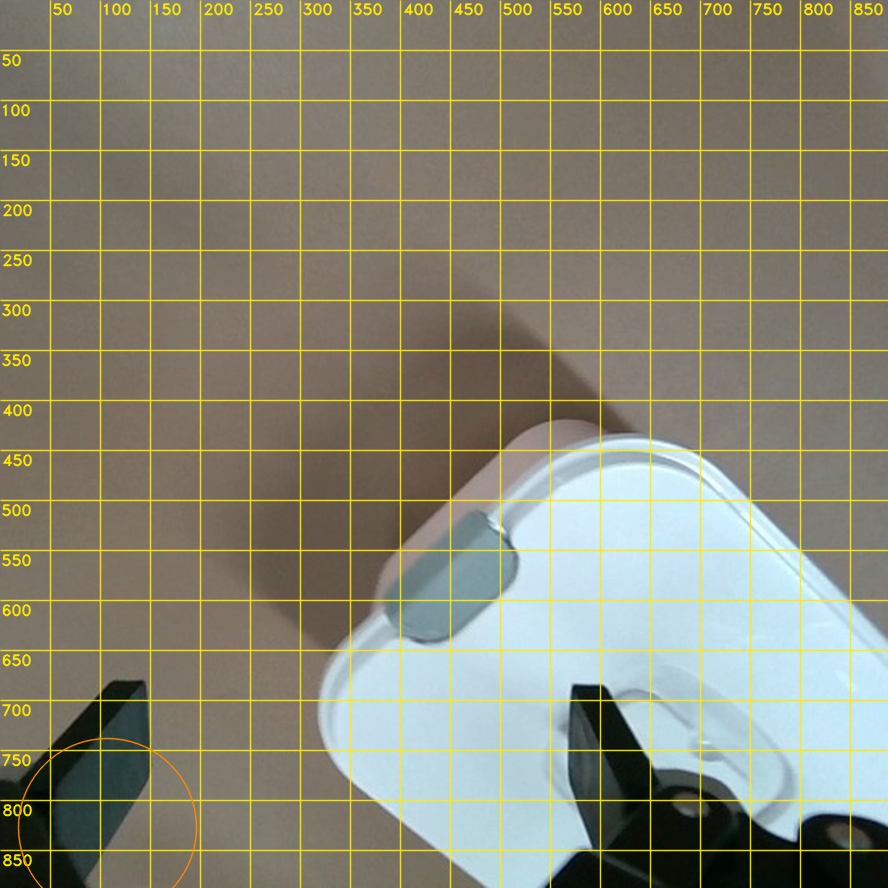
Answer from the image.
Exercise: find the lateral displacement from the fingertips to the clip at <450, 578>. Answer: 3 centimetres to the right
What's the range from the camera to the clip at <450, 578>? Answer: 32 centimetres
